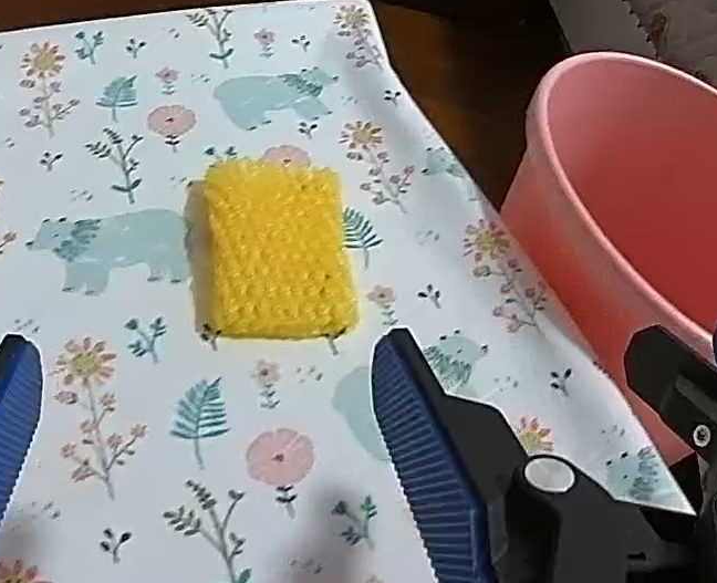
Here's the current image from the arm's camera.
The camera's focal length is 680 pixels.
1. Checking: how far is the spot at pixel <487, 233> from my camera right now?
Close to 29.9 cm.
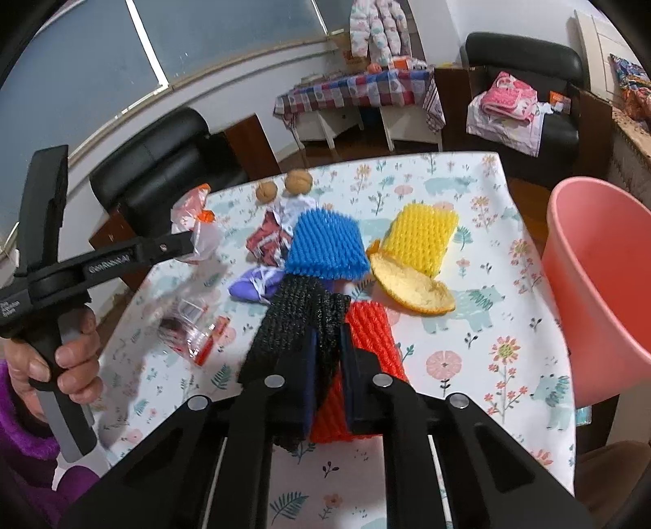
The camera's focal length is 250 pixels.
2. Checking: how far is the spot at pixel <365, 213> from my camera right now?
Close to 27.1 cm.
